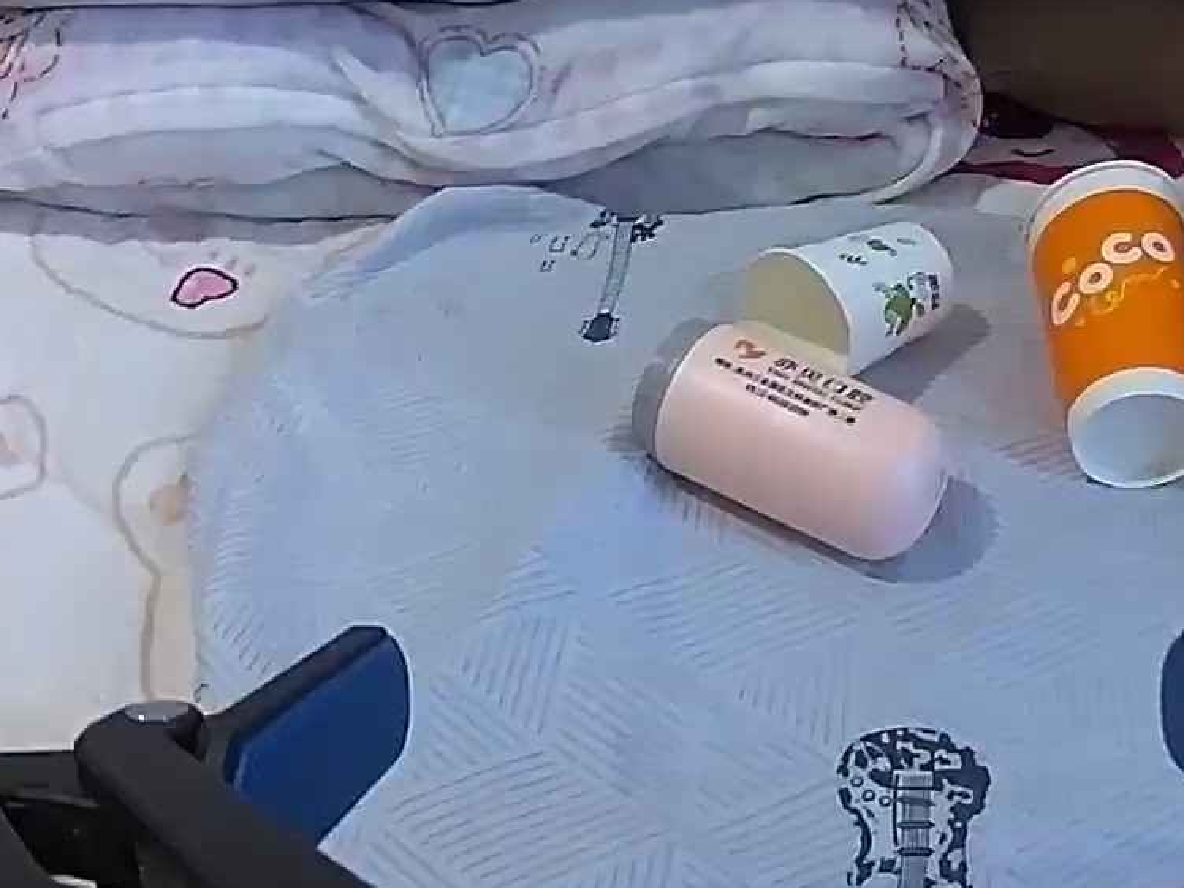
To put the orange COCO paper cup at the image centre by sliding the object itself, should it move right or left?
left

If a spotlight sweeping sideways lit the pink capsule bottle at (736, 410) first and then the orange COCO paper cup, which way was it moving, right or left?
right

Tearing strips off a print of this image starting at its top, which of the pink capsule bottle at (736, 410) or the orange COCO paper cup is torn away first?
the orange COCO paper cup

